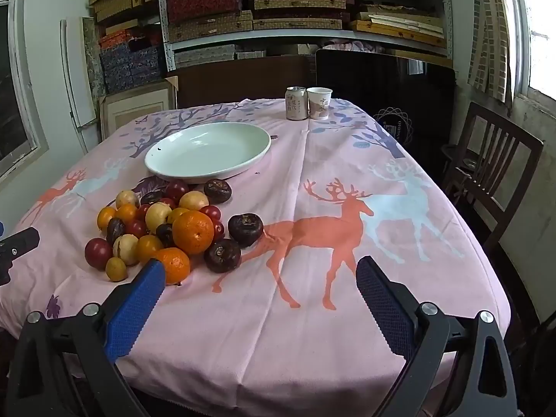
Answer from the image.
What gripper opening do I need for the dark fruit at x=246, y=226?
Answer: I'd estimate 1.6 inches.
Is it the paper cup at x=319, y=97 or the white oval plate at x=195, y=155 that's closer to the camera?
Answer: The white oval plate, by the look of it.
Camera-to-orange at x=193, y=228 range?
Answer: It's about 9.4 inches away.
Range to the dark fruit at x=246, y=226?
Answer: I'd estimate 11.1 inches.
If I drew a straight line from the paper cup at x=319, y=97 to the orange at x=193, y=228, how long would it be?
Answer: Close to 20.4 inches.
